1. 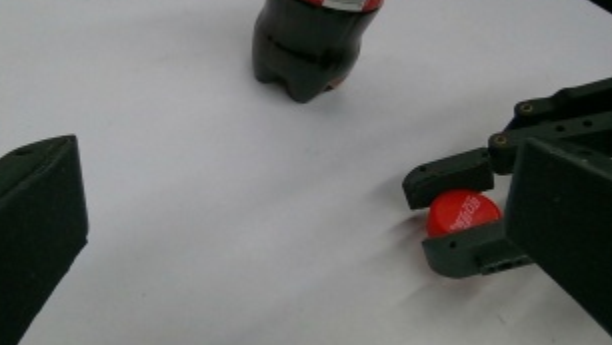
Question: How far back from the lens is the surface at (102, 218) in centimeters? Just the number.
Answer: 17.9

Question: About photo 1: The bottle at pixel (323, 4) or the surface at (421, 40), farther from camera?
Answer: surface at (421, 40)

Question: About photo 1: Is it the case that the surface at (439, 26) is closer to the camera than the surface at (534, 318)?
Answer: no

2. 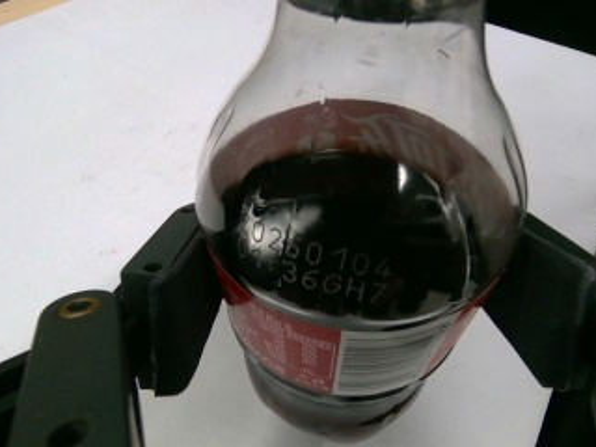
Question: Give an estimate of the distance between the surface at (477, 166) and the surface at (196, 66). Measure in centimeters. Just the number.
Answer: 32.3

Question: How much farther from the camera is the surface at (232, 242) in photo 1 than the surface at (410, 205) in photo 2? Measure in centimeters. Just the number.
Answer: 12.3

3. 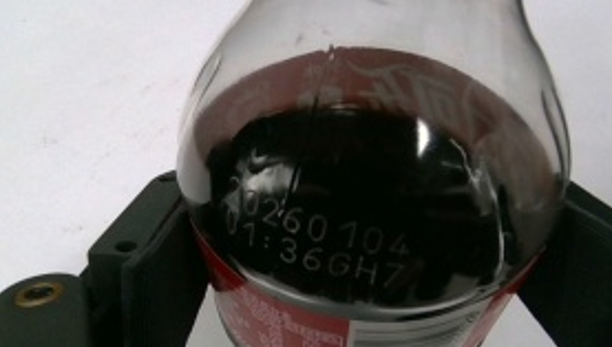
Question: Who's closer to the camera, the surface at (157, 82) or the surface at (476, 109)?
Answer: surface at (476, 109)

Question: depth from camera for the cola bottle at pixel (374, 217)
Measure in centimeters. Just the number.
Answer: 6.7

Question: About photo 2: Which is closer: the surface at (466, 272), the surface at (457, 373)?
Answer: surface at (466, 272)

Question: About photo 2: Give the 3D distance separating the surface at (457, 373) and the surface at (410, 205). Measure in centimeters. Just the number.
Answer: 15.0

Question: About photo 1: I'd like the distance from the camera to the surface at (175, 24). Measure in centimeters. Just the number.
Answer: 26.7

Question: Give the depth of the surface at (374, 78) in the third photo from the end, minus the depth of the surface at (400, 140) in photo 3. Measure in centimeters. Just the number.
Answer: 22.3

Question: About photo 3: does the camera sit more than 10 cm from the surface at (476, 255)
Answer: no

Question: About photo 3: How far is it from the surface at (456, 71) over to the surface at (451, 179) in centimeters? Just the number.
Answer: 1.5

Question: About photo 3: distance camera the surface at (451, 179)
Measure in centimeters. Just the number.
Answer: 6.7

